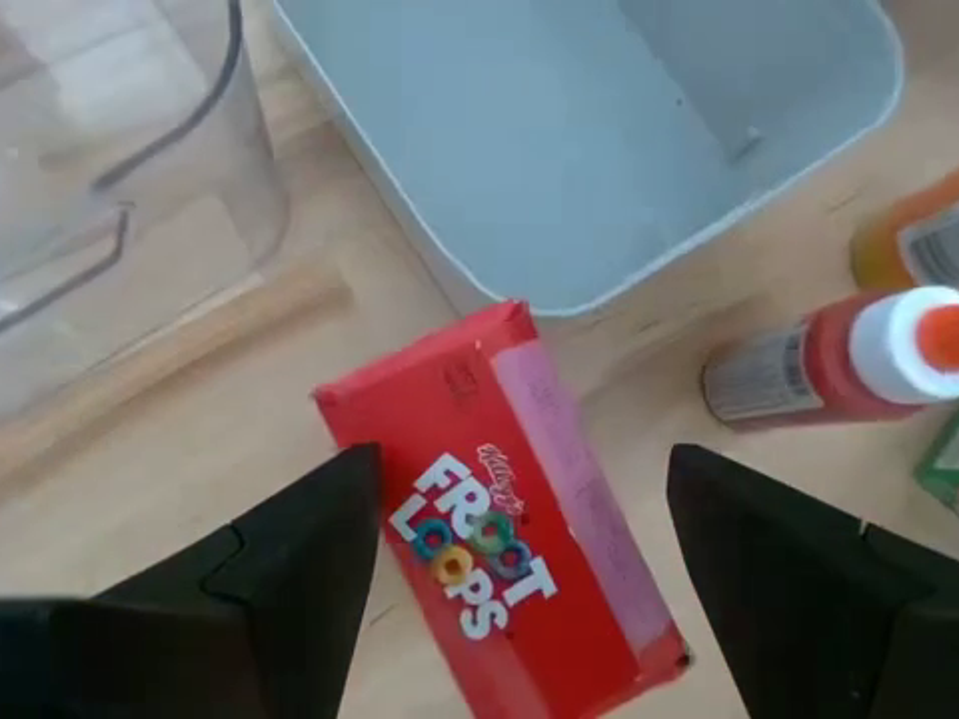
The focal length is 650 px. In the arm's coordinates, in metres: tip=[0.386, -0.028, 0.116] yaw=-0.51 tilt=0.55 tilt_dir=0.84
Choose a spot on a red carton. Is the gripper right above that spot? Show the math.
Red carton: pixel (508, 532)
Spot straight below the gripper: (530, 477)
Gap right in the image ≈ -0.005 m
Gap up in the image ≈ -0.008 m
Image right, in the arm's axes = (cos(yaw), sin(yaw)) = (cos(-0.51), sin(-0.51)) = (0.873, -0.488)
Image up, in the arm's axes = (-sin(yaw), cos(yaw)) = (0.488, 0.873)
Move = gap right · image right + gap up · image up = -0.005 · (0.873, -0.488) + (-0.008) · (0.488, 0.873) = (-0.008, -0.005) m
Goal = tip + move = (0.386, -0.028) + (-0.008, -0.005) = (0.378, -0.033) m
Distance to move = √((-0.008)² + (-0.005)²) = 0.009 m
Lined up (within 0.02 m)? 0.009 < 0.02, so yes
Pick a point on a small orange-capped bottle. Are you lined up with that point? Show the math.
Small orange-capped bottle: pixel (886, 356)
Spot straight below the gripper: (530, 477)
Gap right in the image ≈ 0.092 m
Gap up in the image ≈ 0.028 m
Image right, in the arm's axes = (cos(yaw), sin(yaw)) = (cos(-0.51), sin(-0.51)) = (0.873, -0.488)
Image up, in the arm's axes = (-sin(yaw), cos(yaw)) = (0.488, 0.873)
Move = gap right · image right + gap up · image up = 0.092 · (0.873, -0.488) + 0.028 · (0.488, 0.873) = (0.094, -0.020) m
Goal = tip + move = (0.386, -0.028) + (0.094, -0.020) = (0.480, -0.048) m
Distance to move = √(0.094² + (-0.020)²) = 0.096 m
Lined up (within 0.02 m)? 0.096 ≥ 0.02, so no
